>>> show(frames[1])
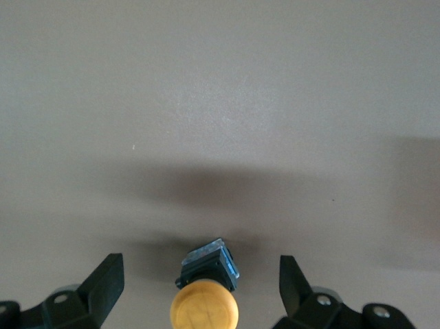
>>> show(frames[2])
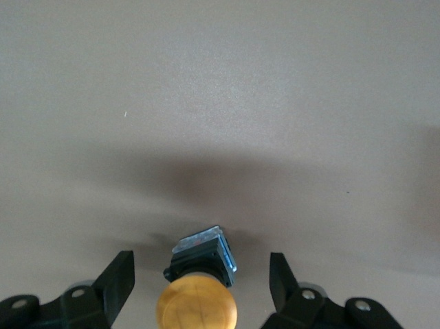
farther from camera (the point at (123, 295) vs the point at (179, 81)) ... The point at (179, 81)
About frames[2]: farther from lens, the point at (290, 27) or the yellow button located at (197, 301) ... The point at (290, 27)
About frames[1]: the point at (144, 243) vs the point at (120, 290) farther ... The point at (144, 243)
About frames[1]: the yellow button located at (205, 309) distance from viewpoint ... 0.143 metres
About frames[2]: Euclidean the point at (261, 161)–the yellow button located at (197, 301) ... 0.107 metres
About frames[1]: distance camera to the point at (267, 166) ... 0.221 metres
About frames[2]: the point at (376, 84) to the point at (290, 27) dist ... 0.074 metres
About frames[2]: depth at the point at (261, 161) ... 0.194 metres
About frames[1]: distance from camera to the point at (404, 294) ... 0.226 metres
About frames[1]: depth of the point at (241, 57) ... 0.215 metres
